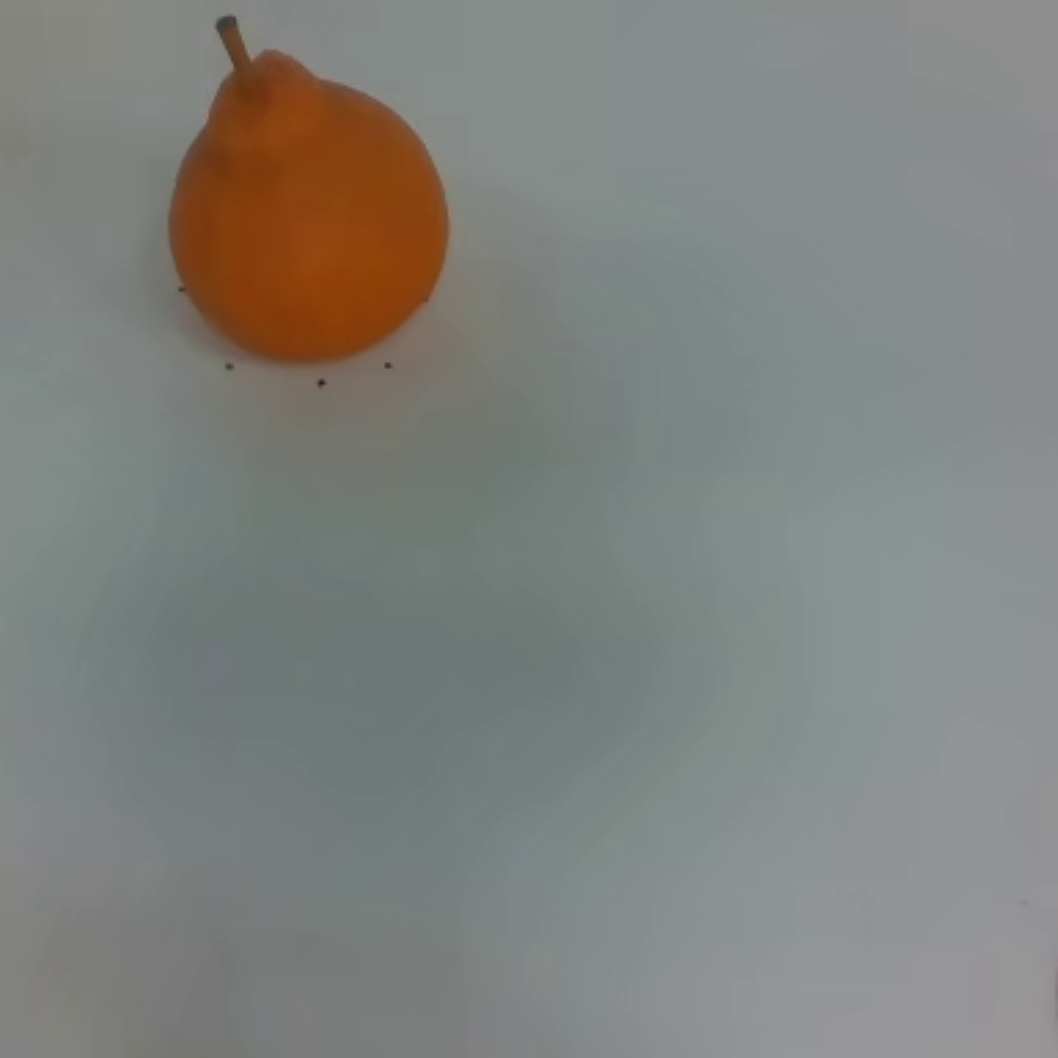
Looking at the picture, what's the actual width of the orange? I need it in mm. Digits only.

76

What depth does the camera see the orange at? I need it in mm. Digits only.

440

